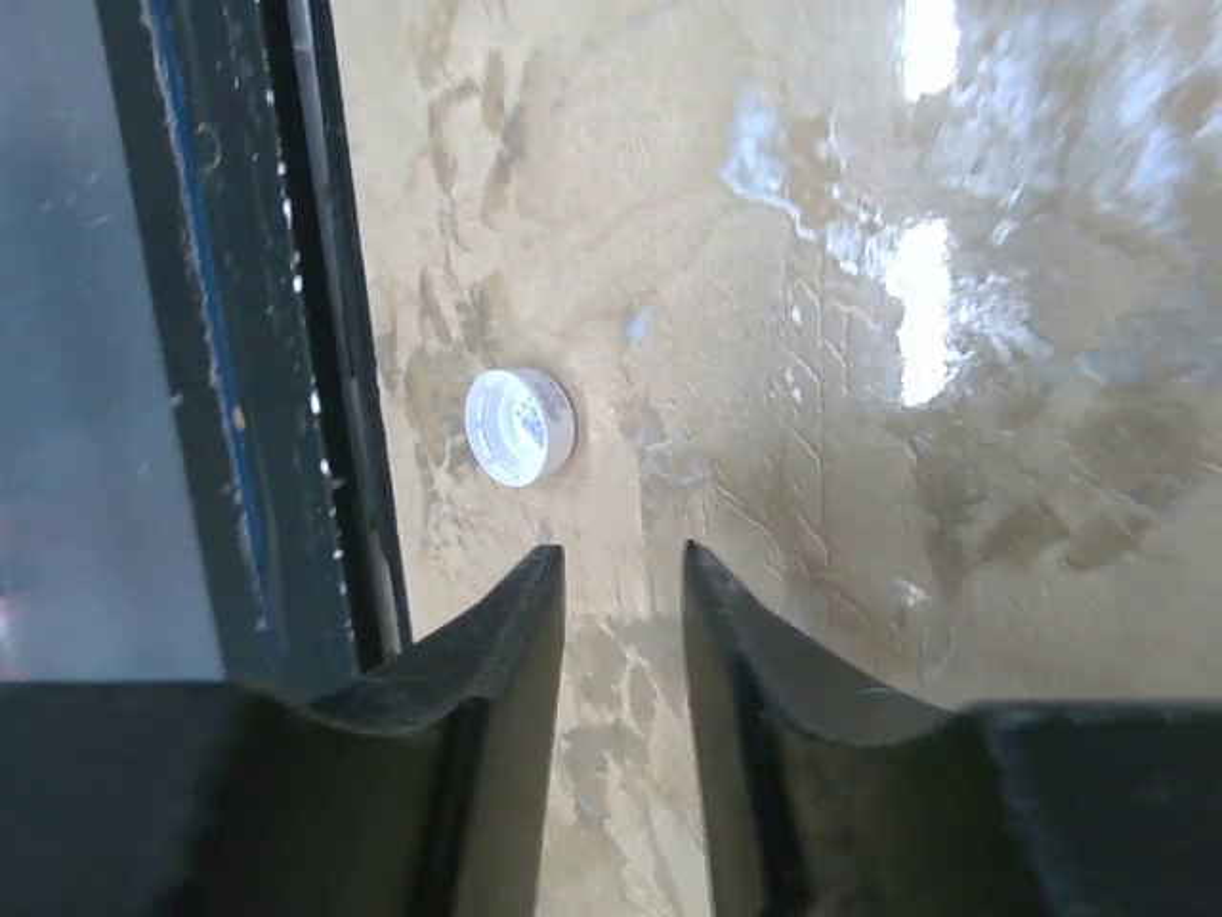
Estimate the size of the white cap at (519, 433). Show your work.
Real size ≈ 3.1 cm
Endpoints: (519, 369), (519, 486)
Size in the image = 486 - 369 = 117 px
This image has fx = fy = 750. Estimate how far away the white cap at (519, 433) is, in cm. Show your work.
Depth = focal length · real size / size in the image = 750 · 3.1 / 117 = 19.9 cm
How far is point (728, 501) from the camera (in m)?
0.176
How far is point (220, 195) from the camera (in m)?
0.276
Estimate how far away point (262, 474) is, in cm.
30.0
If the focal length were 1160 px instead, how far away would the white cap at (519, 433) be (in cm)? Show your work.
Depth = focal length · real size / size in the image = 1160 · 3.1 / 117 = 30.7 cm
